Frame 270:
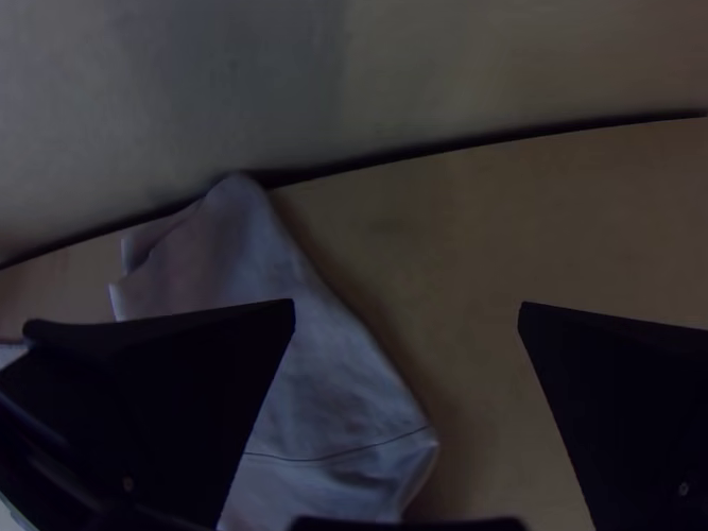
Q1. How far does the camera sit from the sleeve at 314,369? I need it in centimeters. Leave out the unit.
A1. 20.0

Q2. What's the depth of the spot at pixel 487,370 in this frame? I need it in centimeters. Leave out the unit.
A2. 18.2

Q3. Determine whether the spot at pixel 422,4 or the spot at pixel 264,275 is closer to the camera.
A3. spot at pixel 422,4

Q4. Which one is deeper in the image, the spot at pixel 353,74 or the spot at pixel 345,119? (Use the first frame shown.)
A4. spot at pixel 345,119

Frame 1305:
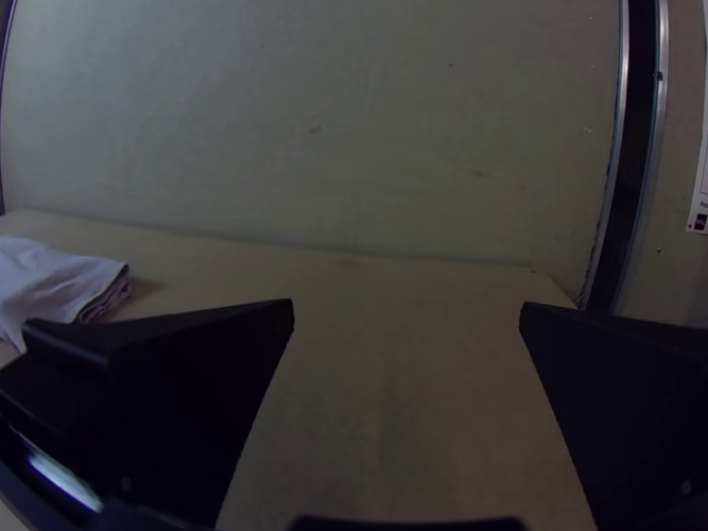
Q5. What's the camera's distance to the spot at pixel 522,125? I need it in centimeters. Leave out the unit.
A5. 48.3

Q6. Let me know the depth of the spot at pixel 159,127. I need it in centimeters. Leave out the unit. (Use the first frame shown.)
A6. 17.3

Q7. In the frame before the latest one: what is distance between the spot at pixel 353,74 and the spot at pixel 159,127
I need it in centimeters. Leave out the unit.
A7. 11.2

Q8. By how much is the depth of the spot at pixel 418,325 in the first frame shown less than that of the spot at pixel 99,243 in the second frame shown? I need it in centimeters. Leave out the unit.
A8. 30.8

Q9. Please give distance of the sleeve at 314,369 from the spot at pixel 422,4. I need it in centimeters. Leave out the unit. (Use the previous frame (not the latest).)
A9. 18.9

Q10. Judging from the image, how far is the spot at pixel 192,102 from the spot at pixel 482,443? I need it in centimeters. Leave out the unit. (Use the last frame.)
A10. 62.2

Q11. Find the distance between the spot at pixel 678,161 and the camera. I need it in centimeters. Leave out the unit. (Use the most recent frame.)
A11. 43.9

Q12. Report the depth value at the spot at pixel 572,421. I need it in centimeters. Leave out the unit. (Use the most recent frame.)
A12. 7.2

